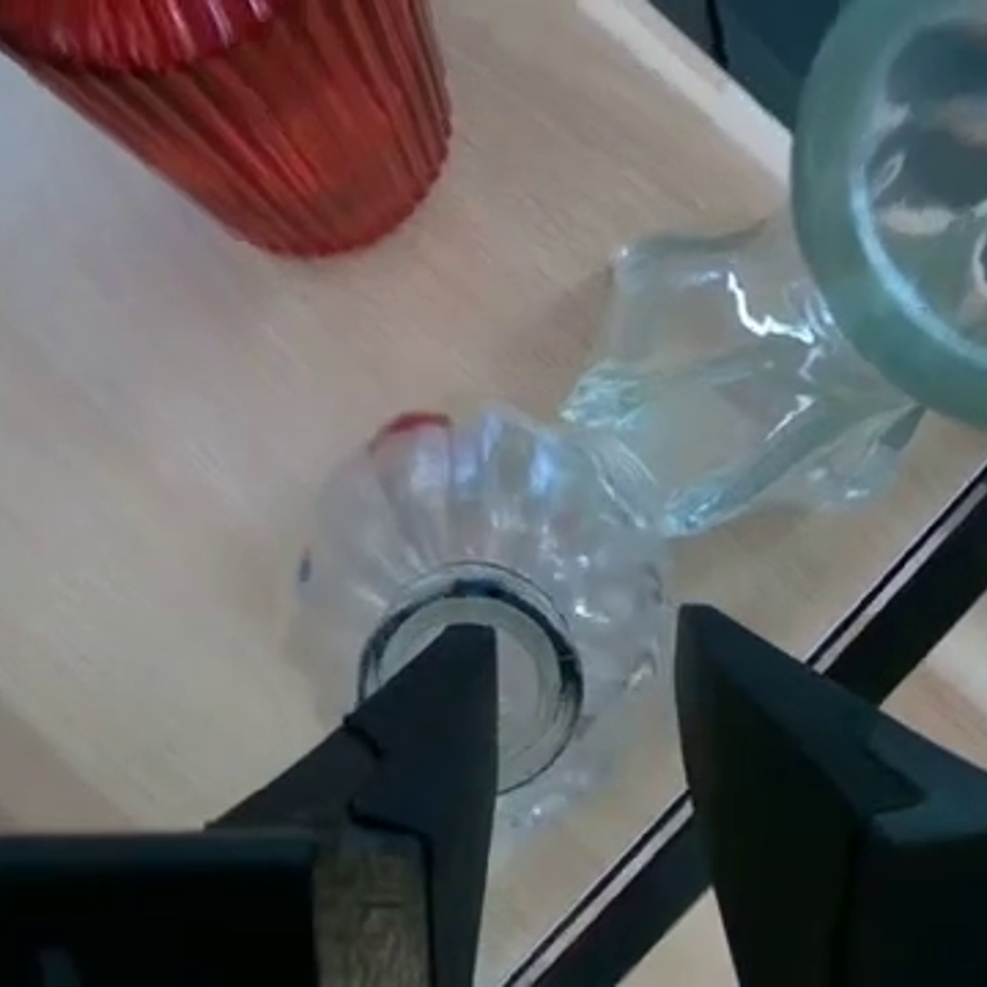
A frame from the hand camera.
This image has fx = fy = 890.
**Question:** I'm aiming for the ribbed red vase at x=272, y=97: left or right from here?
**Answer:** Going by the photo, left.

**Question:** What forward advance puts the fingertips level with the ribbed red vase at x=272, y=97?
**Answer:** 0.032 meters more.

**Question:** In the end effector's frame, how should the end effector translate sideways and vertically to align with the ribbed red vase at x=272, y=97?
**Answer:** The gripper should go 0.041 meters to the left and 0.064 meters up.

